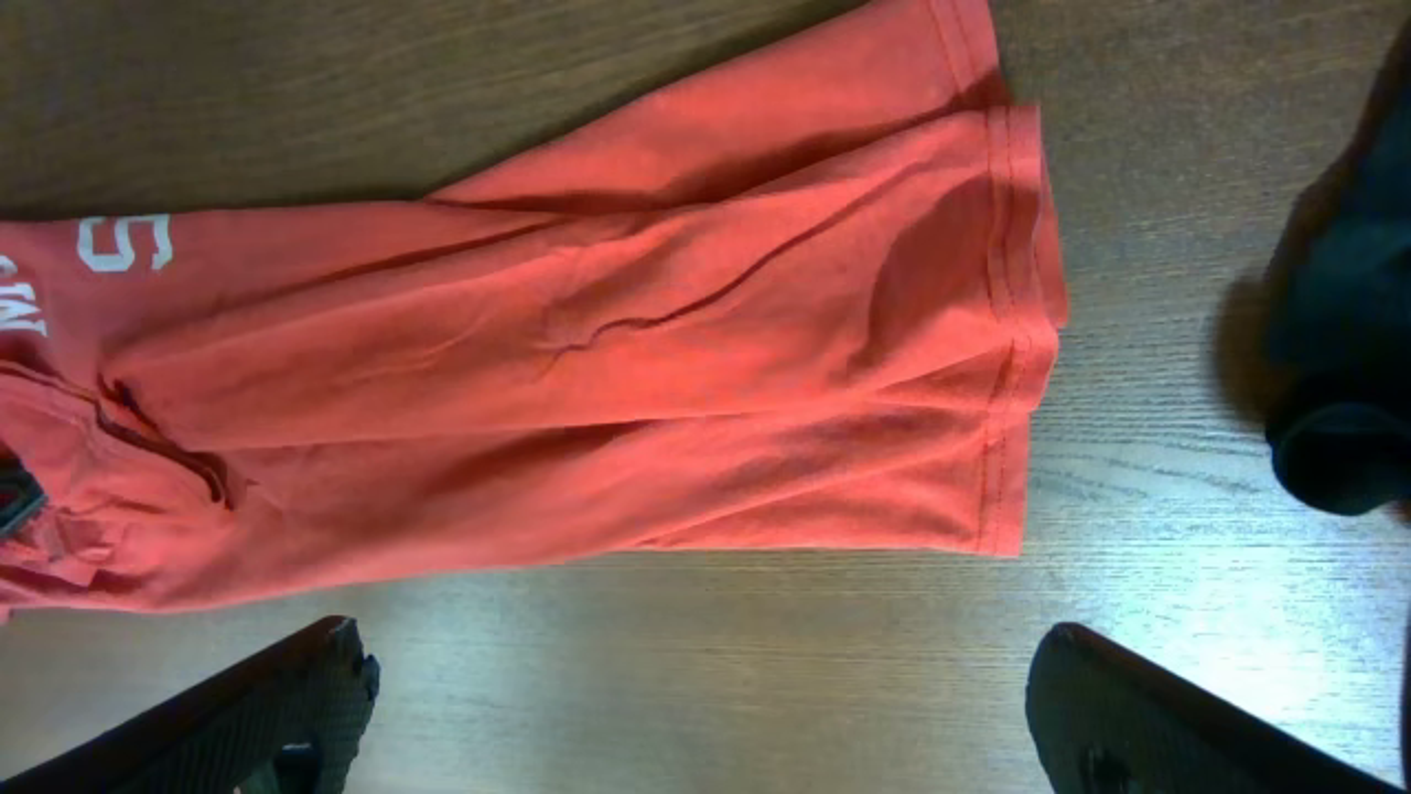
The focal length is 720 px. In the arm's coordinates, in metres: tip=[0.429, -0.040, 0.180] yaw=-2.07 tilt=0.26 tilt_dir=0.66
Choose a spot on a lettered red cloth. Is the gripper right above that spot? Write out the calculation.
Lettered red cloth: at (688, 340)
Spot straight below the gripper: (814, 352)
Gap right in the image ≈ -0.043 m
Gap up in the image ≈ 0.000 m
Image right, in the arm's axes = (cos(yaw), sin(yaw)) = (cos(-2.07), sin(-2.07)) = (-0.479, -0.878)
Image up, in the arm's axes = (-sin(yaw), cos(yaw)) = (0.878, -0.479)
Move = gap right × image right + gap up × image up = -0.043 × (-0.479, -0.878) + 0.000 × (0.878, -0.479) = (0.021, 0.038) m
Goal = tip + move = (0.429, -0.040) + (0.021, 0.038) = (0.450, -0.002) m
Length of the move = √(0.021² + 0.038²) = 0.043 m
Lined up (within 0.02 m)? 0.043 ≥ 0.02, so no
